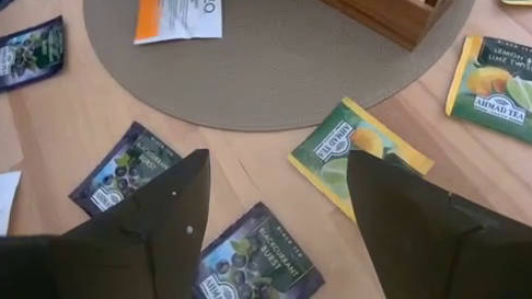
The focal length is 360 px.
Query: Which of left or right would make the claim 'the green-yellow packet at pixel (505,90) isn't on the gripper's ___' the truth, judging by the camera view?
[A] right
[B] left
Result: [B]
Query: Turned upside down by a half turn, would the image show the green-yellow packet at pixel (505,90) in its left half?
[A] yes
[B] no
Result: [A]
